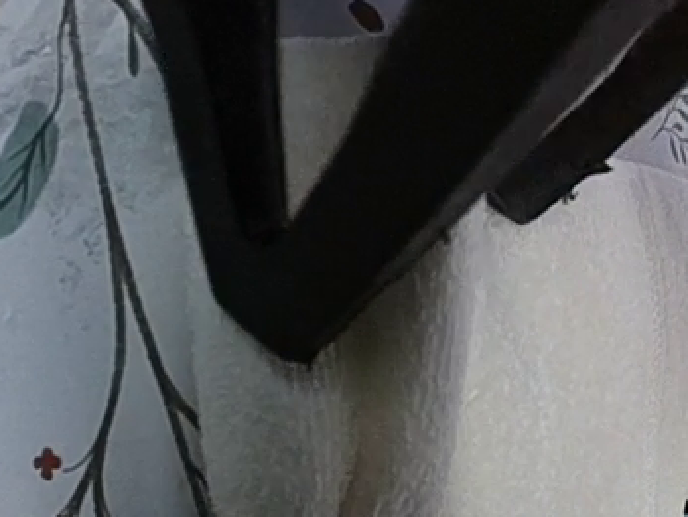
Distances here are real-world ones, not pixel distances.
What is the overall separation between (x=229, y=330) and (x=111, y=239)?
0.069 feet

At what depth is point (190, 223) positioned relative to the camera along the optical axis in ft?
0.319

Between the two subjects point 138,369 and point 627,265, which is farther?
point 627,265

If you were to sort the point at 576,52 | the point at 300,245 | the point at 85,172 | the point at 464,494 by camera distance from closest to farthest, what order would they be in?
the point at 576,52, the point at 300,245, the point at 85,172, the point at 464,494

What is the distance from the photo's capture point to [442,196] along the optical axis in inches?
2.05

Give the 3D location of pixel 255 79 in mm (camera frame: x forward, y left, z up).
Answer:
(69, 9, 19)

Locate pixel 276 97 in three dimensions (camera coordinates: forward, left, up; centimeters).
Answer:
(7.1, 0.7, 1.7)

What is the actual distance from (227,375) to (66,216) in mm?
32

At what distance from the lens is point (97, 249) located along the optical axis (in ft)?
0.291

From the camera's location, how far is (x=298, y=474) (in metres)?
0.090

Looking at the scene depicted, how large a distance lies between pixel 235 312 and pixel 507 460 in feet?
0.229

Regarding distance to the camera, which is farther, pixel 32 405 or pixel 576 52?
pixel 32 405

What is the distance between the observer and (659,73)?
0.097 m

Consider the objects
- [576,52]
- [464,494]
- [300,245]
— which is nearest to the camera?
[576,52]

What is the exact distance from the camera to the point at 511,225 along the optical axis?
0.132 metres

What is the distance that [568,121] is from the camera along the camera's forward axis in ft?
0.354

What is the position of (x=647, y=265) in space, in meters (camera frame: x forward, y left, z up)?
(0.162, -0.078, -0.002)

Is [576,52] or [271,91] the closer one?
[576,52]

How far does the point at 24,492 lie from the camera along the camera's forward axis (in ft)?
0.260

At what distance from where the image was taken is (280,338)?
8.0 cm

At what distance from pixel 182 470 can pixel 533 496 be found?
0.074 m

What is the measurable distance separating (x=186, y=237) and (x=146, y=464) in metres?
0.034

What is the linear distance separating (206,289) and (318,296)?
0.029 metres
